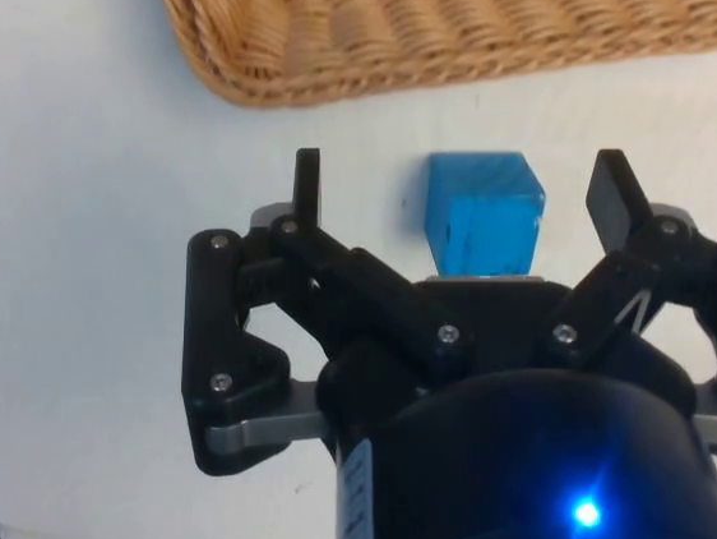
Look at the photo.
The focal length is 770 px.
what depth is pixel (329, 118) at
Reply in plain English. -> Measured from the camera, pixel (329, 118) is 40.2 cm away.
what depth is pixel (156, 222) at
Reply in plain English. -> Measured from the camera, pixel (156, 222) is 42.9 cm away.
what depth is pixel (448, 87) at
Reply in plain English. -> Measured from the camera, pixel (448, 87) is 39.8 cm away.
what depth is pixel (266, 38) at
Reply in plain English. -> Measured from the camera, pixel (266, 38) is 33.3 cm away.
